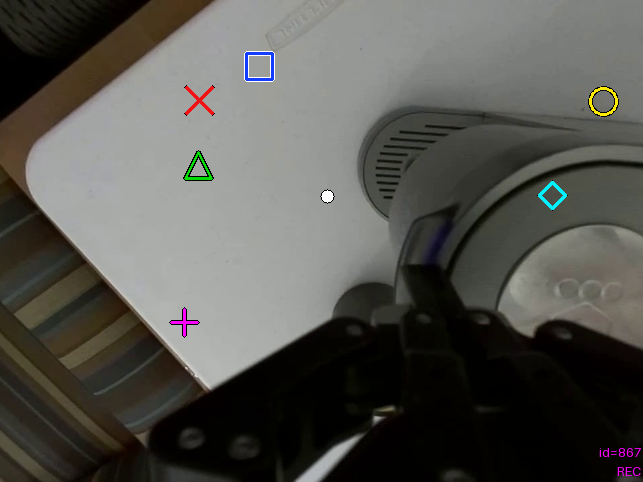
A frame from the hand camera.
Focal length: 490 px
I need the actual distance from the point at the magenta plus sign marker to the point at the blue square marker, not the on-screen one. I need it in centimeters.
26.3 cm.
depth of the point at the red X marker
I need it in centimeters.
44.1 cm.
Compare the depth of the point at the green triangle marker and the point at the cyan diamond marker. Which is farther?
The point at the green triangle marker.
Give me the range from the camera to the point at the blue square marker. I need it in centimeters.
43.3 cm.
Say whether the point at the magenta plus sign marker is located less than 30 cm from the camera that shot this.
No.
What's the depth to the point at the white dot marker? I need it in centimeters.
47.1 cm.
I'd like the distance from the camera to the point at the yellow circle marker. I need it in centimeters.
44.9 cm.
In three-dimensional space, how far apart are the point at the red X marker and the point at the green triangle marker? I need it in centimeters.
5.8 cm.
